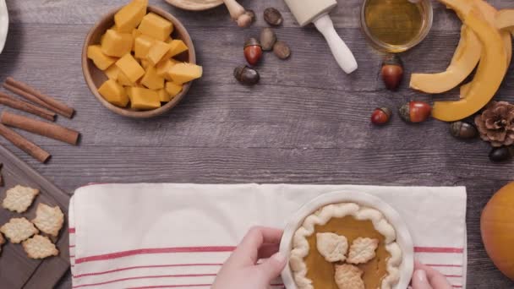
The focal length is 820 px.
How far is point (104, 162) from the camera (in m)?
0.95
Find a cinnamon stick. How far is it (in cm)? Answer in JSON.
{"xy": [41, 96], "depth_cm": 94.5}
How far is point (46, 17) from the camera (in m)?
0.95
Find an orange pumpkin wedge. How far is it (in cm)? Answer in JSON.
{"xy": [483, 73], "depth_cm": 91.7}
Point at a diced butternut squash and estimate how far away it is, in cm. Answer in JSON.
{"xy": [184, 73], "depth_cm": 89.9}
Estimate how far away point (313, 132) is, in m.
0.95
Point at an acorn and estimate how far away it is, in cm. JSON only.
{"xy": [392, 72], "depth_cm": 93.2}
